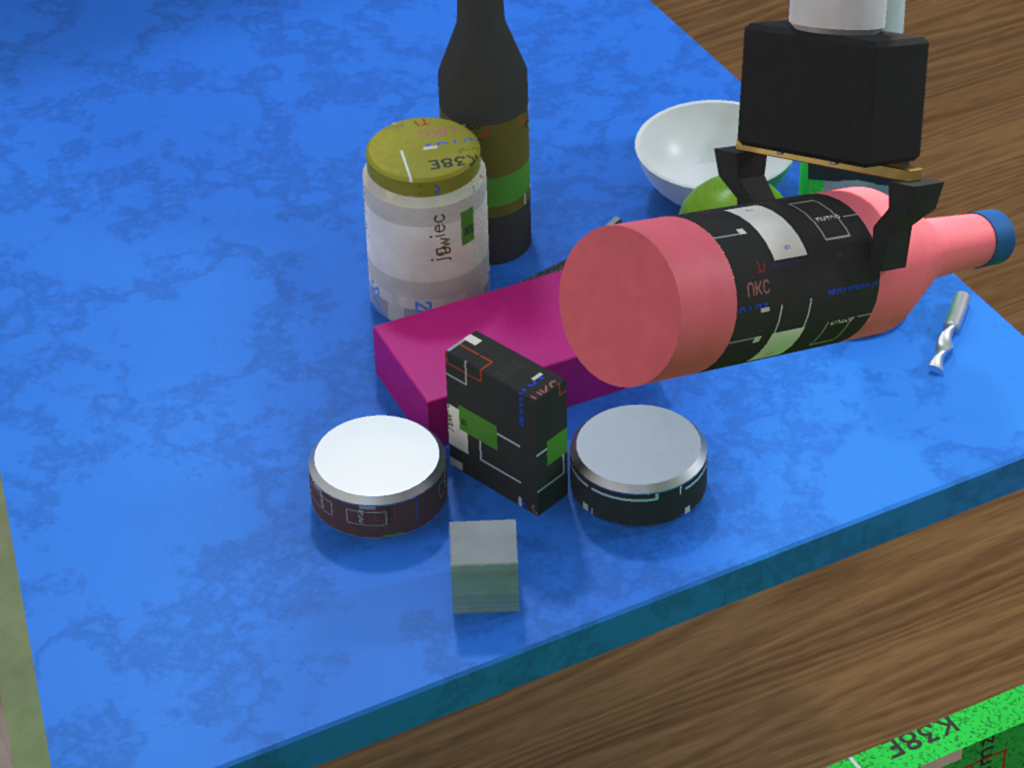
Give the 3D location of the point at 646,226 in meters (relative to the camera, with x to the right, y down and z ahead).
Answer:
(0.062, -0.073, 1.360)

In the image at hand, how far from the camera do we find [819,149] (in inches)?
56.39

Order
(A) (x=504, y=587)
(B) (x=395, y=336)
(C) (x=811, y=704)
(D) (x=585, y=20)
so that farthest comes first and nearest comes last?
(C) (x=811, y=704) > (D) (x=585, y=20) > (B) (x=395, y=336) > (A) (x=504, y=587)

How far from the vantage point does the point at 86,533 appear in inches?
71.43

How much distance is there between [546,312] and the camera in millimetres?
1914

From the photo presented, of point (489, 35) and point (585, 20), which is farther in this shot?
point (585, 20)

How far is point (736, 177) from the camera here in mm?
1486

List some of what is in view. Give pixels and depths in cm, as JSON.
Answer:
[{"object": "block", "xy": [484, 566], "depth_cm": 172.6}]

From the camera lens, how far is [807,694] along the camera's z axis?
280.8 cm

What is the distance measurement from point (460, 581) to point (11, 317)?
0.432 meters

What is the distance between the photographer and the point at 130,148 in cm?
214.5

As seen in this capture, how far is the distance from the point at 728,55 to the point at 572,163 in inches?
63.56

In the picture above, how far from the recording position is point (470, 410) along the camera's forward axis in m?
1.811

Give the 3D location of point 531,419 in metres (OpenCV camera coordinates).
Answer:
(0.012, 0.021, 1.771)

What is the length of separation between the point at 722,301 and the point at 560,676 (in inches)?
59.45

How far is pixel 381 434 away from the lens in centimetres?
182.8

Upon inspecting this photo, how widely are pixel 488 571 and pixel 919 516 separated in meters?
0.290

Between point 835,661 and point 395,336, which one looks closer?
point 395,336
